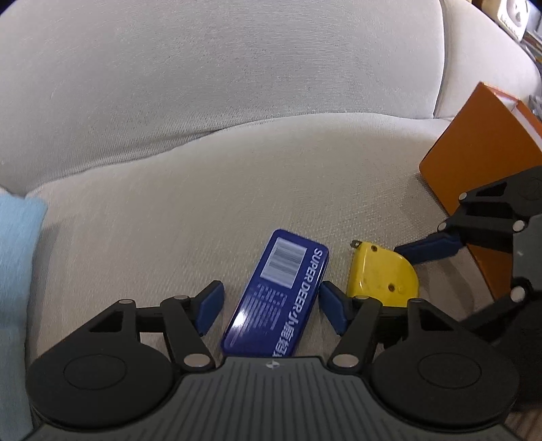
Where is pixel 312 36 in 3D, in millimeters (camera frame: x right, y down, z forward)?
(49, -232, 237)

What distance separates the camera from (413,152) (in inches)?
10.00

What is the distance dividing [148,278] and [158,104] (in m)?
0.193

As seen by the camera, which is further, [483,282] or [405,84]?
[405,84]

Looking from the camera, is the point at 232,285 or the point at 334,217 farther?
the point at 334,217

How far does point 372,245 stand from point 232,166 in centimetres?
13.7

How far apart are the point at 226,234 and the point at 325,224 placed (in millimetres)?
76

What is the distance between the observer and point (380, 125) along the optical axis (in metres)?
0.280

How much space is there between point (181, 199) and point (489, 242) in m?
0.220

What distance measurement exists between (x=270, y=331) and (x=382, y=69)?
14.29 inches

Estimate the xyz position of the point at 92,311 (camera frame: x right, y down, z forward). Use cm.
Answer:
(-12.9, 5.9, 14.2)

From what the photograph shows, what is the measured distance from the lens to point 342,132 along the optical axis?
0.854ft

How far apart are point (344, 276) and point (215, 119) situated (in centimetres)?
22.1

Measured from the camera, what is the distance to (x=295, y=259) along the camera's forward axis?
153mm

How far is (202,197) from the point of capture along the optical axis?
0.656 ft

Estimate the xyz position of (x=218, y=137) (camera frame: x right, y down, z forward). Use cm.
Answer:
(-5.5, -9.5, 24.3)

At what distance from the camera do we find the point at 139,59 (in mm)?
196

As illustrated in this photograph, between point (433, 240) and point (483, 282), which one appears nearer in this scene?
point (433, 240)

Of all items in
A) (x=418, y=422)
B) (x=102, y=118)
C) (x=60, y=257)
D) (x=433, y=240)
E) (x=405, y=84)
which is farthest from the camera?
(x=405, y=84)

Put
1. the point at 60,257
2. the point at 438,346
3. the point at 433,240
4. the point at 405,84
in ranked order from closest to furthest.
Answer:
the point at 438,346, the point at 433,240, the point at 60,257, the point at 405,84

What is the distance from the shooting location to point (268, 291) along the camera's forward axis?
0.468ft

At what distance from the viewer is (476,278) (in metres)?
0.174

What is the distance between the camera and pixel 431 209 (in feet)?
0.692
